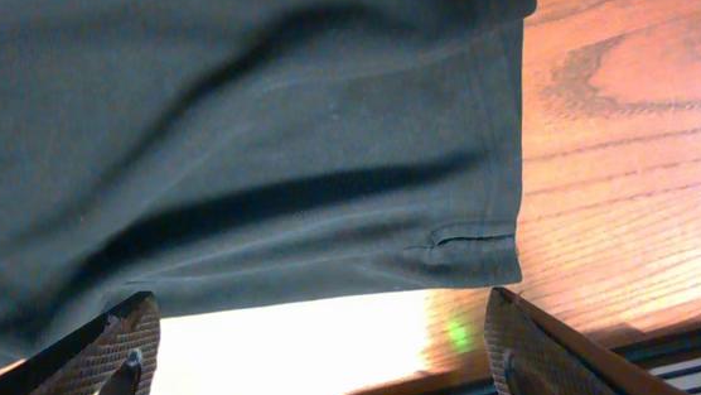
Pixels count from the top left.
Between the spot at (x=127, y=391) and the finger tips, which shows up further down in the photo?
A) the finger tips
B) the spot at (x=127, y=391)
B
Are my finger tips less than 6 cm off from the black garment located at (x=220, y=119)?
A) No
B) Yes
A
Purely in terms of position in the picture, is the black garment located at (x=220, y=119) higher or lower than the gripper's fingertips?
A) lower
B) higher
B
